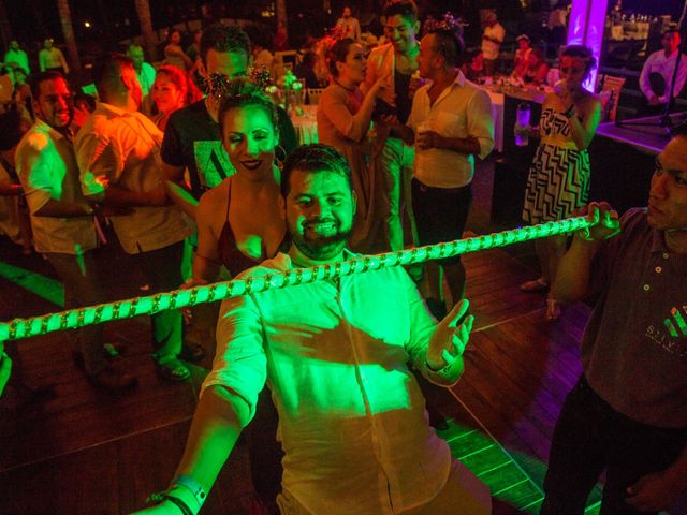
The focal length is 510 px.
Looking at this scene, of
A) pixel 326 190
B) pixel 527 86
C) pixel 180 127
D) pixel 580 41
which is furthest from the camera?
pixel 527 86

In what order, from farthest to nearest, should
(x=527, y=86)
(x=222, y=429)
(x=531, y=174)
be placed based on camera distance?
(x=527, y=86)
(x=531, y=174)
(x=222, y=429)

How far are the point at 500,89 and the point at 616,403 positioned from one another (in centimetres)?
678

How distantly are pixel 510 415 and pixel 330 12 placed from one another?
22462mm

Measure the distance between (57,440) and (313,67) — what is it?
259 inches

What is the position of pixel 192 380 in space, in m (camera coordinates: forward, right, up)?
(3.26, -0.96, -0.78)

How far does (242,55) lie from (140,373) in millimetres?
2124

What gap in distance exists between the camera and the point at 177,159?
260 centimetres

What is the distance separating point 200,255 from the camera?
214 centimetres

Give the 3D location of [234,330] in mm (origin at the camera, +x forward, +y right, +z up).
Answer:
(1403, -298, -201)

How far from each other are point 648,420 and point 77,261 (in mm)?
2779

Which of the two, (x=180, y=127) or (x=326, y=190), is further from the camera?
(x=180, y=127)

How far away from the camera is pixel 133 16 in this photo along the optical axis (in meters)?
23.9

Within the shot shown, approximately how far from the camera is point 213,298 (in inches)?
44.9

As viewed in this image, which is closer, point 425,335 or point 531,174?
point 425,335

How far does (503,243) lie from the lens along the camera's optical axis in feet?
4.42

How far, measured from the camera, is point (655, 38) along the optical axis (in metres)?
13.3

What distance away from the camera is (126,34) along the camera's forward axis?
23797 mm

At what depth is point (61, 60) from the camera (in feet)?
43.8

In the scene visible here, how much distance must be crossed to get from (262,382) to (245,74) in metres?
1.66

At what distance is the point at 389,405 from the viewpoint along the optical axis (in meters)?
1.40

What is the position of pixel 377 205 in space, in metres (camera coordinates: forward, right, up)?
(4.40, 0.29, 0.45)

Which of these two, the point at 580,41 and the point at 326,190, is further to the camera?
the point at 580,41
